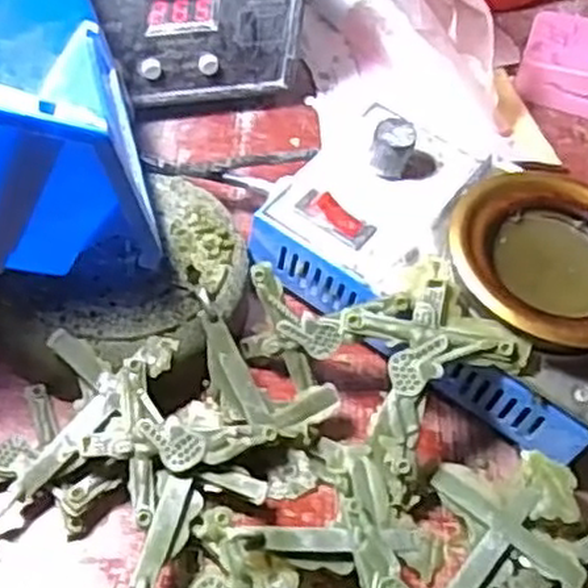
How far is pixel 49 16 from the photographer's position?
1.111 feet

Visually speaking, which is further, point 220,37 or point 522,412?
point 220,37

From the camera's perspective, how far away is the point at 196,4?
1.236 ft

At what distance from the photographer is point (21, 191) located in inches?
10.24

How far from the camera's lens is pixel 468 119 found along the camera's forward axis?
1.440 feet

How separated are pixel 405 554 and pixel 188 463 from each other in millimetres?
84

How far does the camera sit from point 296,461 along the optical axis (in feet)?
1.050

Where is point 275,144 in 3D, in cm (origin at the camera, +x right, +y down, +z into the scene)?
(-1.0, -7.4, 42.4)

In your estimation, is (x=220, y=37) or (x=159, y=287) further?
(x=220, y=37)

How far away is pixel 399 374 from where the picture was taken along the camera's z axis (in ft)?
1.014

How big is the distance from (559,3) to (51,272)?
36.5cm

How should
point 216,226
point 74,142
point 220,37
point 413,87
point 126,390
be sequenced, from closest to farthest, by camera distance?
point 74,142, point 126,390, point 216,226, point 220,37, point 413,87

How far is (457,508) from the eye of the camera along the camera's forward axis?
31.9 cm

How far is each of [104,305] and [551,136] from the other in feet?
0.854

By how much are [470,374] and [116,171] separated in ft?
0.508

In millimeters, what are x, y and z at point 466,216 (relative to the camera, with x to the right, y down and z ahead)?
(64, -29, 328)

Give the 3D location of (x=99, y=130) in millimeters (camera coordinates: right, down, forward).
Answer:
(-58, -49, 250)

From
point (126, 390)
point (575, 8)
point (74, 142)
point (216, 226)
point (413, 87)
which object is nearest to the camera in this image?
point (74, 142)

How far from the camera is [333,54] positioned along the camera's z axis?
467 millimetres

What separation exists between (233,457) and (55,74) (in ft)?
0.589

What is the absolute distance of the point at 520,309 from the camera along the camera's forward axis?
1.015 feet

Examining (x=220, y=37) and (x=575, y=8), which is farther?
(x=575, y=8)

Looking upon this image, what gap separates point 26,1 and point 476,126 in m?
0.226
